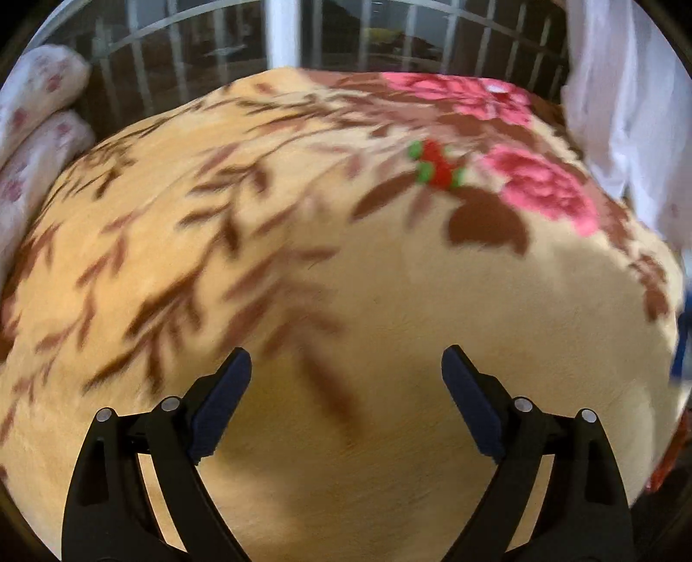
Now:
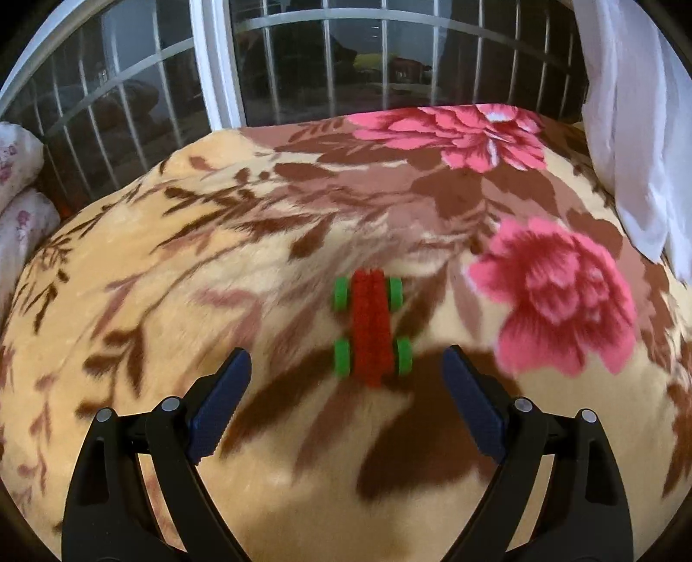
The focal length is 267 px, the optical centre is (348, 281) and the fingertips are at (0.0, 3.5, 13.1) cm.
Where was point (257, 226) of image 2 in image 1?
[339, 122]
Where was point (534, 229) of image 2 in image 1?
[520, 153]
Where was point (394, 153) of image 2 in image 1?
[421, 99]
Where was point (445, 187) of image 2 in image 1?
[460, 122]
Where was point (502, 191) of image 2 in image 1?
[498, 132]
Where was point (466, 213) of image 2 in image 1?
[474, 136]
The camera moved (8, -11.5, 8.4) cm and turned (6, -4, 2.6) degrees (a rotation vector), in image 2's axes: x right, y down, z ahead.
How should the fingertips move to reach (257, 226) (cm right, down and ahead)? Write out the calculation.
In image 1: (339, 122)
Lens distortion: noticeable, but triangulation still works here
With the camera's turn undone = (339, 122) rotated by (-6, 4, -2.6) degrees = (351, 158)
Disparity in x = 351 - 257 = 94 px
Pixels from centre = 351 - 348 = 3 px
Depth = (focal length * move right - pixels from centre * move ahead) / disparity = (267 * 8 - 3 * 8.4) / 94 = (2136 - 25.2) / 94 = 2110.8 / 94 = 22.5 cm
Right of the camera ≈ -8.1 cm
Down from the camera ≈ -4.8 cm
Offset = (right, down, depth) - fingertips = (-8.1, -4.8, 22.5) - (0.0, 3.5, 13.1) = (-8.1, -8.3, 9.4) cm
Between the fingers? no
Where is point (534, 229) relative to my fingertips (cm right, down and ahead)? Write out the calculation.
In image 1: (520, 153)
Lens distortion: too large to triangulate
Estimated depth ≈ 20.8 cm
Right of the camera ≈ 17.9 cm
Down from the camera ≈ -4.9 cm
Offset = (right, down, depth) - fingertips = (17.9, -4.9, 20.8) - (0.0, 3.5, 13.1) = (17.9, -8.4, 7.7) cm
Between the fingers? no
